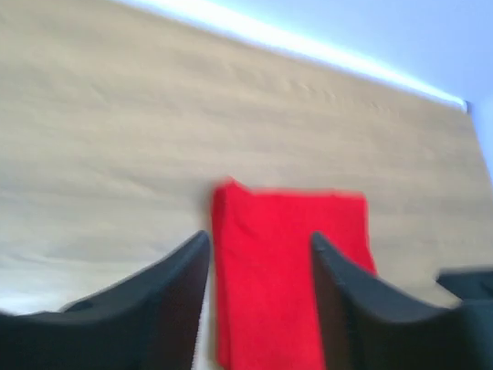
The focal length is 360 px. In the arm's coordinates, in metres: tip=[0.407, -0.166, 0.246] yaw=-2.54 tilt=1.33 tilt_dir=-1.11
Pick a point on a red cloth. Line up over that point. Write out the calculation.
Red cloth: pixel (269, 345)
Going straight down, the gripper lands at: (142, 303)
Gap right in the picture ≈ 0.135 m
Gap up in the picture ≈ -0.035 m
Picture right, in the arm's axes = (cos(yaw), sin(yaw)) = (cos(-2.54), sin(-2.54)) = (-0.824, -0.566)
Picture up, in the arm's axes = (-sin(yaw), cos(yaw)) = (0.566, -0.824)
Move = gap right * picture right + gap up * picture up = 0.135 * (-0.824, -0.566) + (-0.035) * (0.566, -0.824) = (-0.131, -0.048) m
New position = tip + move = (0.407, -0.166) + (-0.131, -0.048) = (0.276, -0.214) m
Distance to move = sqrt((-0.131)^2 + (-0.048)^2) = 0.140 m
Lined up already (within 0.02 m)? 0.140 >= 0.02, so no
